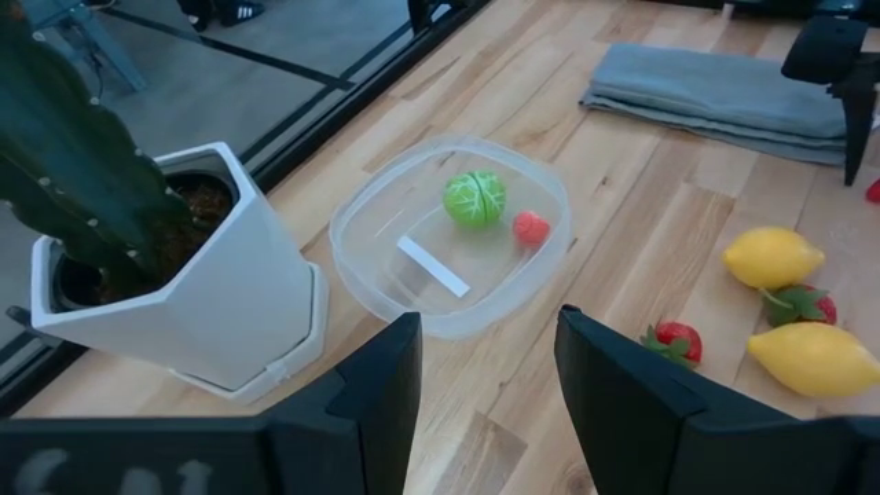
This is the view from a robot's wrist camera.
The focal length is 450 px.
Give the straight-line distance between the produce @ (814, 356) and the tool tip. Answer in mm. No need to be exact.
I'd put it at 246 millimetres.
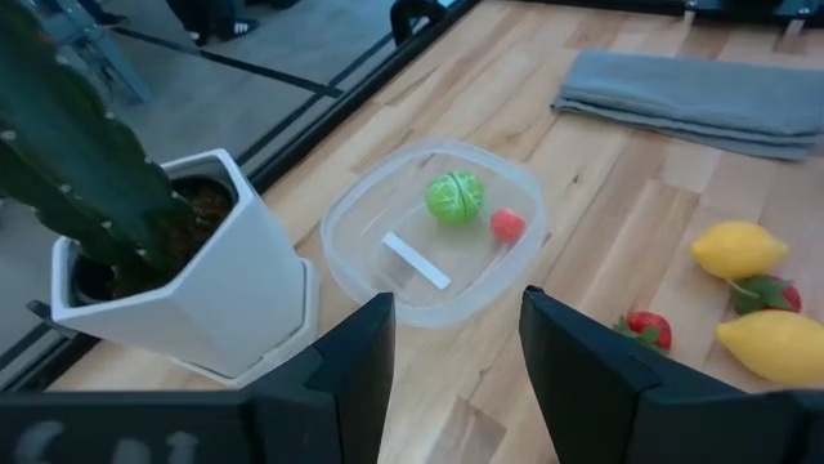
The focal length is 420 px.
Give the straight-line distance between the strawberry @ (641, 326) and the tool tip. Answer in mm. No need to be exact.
I'd put it at 221 millimetres.
